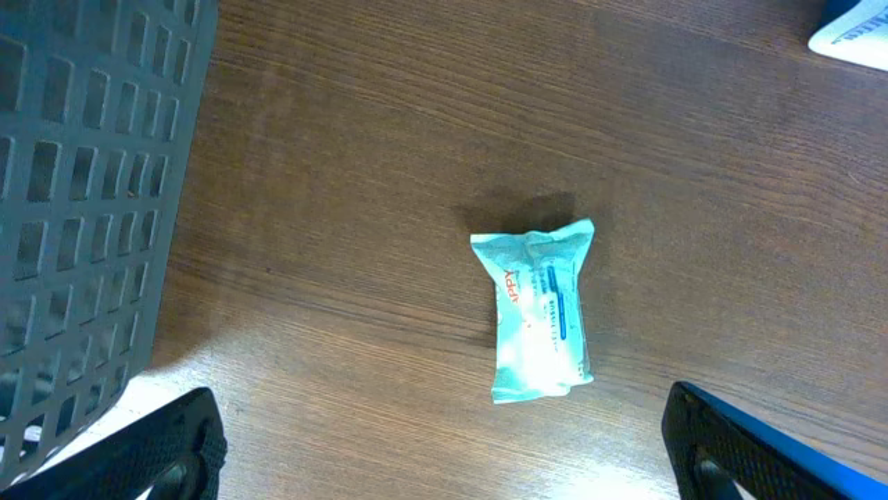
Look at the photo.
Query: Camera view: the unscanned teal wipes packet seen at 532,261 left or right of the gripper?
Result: right
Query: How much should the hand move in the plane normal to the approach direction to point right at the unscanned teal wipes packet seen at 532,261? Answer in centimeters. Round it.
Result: right by 6 centimeters, down by 7 centimeters
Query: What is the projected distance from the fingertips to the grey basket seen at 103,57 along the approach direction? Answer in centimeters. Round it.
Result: about 17 centimeters
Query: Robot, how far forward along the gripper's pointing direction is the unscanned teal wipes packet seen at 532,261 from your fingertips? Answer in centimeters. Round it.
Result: about 20 centimeters
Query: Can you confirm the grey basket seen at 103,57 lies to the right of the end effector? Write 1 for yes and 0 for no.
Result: 0
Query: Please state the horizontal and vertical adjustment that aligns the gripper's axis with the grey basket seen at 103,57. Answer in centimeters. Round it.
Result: left by 17 centimeters, up by 6 centimeters
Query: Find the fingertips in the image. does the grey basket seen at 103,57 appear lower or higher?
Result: higher
